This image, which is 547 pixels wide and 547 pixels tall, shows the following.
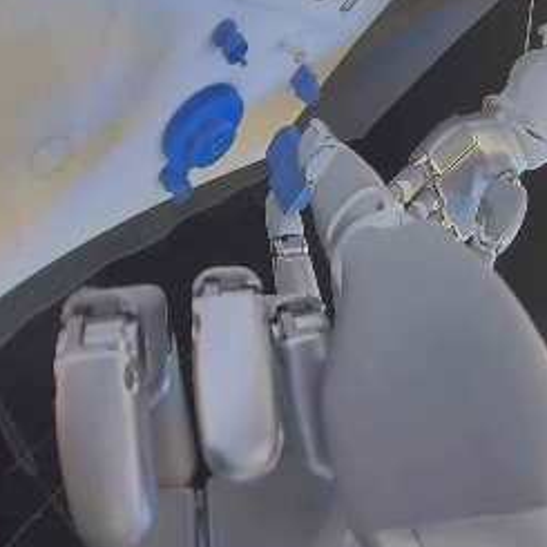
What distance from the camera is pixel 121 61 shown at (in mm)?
118

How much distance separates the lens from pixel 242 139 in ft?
0.911

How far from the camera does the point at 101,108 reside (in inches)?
5.19

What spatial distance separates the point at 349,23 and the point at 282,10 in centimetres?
9.5

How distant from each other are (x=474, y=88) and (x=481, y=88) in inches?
0.63

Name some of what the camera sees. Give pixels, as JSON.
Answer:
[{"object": "small blue peg", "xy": [284, 164]}]

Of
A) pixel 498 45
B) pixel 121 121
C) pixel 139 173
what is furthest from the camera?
pixel 498 45

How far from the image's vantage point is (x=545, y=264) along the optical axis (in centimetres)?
77.4

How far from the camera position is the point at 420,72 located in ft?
1.749

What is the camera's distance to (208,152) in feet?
0.677

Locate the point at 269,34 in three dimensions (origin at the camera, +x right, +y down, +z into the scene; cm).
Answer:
(-0.9, -12.1, 17.2)

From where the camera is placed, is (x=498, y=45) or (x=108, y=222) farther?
(x=498, y=45)

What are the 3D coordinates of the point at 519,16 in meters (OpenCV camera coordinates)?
(0.472, -0.438, 0.385)

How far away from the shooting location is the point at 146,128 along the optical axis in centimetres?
17.0

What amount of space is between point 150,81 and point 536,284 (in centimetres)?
121.4

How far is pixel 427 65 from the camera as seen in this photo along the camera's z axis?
0.514m

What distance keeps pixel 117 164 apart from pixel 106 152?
0.052 feet

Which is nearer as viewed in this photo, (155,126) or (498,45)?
(155,126)
